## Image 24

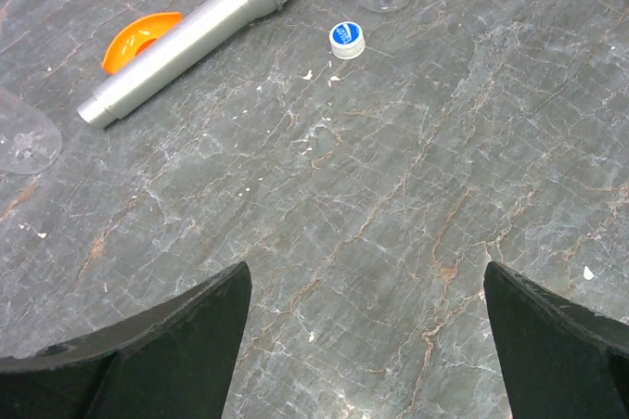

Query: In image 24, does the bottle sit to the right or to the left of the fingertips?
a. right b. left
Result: b.
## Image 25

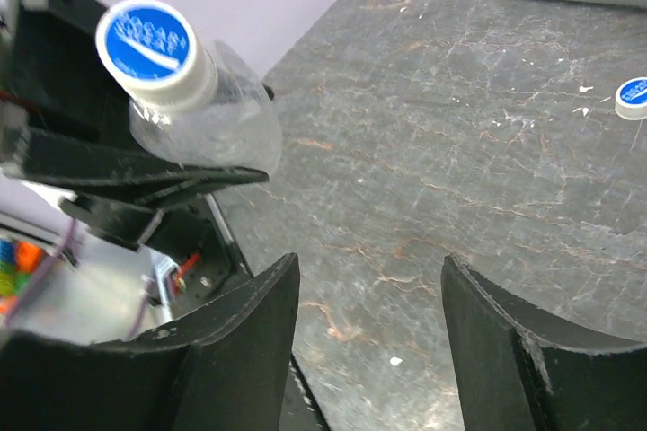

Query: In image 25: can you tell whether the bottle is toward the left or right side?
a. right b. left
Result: b.
